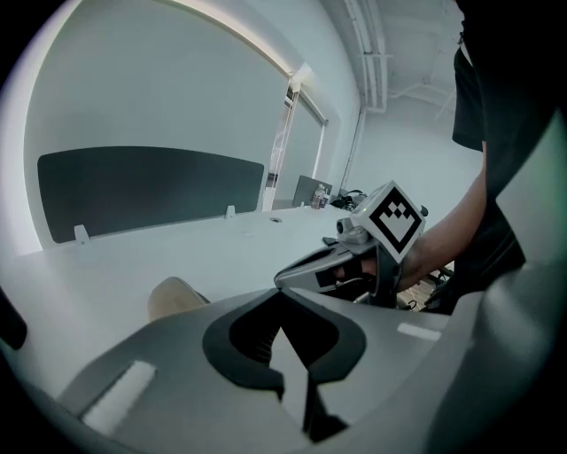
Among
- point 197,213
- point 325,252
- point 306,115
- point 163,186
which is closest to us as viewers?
point 325,252

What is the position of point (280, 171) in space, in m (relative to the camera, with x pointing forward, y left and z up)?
(1.063, 0.023, 0.444)

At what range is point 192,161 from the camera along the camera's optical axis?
1.166ft

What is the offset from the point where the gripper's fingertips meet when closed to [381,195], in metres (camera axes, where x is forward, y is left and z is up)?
(0.009, -0.093, 0.084)

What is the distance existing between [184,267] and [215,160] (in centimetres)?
35.9

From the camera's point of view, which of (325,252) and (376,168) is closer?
(325,252)

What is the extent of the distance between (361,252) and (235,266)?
0.284 m

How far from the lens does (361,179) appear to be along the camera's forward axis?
245.8 centimetres

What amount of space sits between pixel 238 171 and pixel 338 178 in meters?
2.009

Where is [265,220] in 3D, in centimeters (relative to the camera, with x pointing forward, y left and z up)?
(64.3, 8.6, 2.3)

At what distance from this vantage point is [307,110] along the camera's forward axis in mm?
1051

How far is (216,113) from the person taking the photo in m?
0.480

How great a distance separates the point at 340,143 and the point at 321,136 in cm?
32.2

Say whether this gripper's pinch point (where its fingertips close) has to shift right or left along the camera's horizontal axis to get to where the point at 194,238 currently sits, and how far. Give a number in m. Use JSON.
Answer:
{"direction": "left", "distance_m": 0.279}

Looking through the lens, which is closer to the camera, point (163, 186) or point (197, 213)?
point (163, 186)

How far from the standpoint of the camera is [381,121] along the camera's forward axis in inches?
78.83

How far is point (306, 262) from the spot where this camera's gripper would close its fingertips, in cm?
8.4

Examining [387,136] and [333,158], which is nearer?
[333,158]

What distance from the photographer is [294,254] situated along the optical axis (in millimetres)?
434

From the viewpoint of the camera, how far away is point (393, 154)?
2.055 metres

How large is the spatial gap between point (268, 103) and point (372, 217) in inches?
37.77

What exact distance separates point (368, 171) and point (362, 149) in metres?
0.491

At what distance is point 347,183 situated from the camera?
2.598 meters

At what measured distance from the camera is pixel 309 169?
1444 millimetres

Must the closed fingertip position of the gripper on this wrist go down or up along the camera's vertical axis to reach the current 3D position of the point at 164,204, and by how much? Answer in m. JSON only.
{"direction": "up", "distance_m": 0.118}

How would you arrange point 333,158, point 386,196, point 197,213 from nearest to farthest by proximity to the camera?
point 386,196 → point 197,213 → point 333,158

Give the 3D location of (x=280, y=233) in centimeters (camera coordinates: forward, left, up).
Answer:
(54.7, 1.1, -3.5)
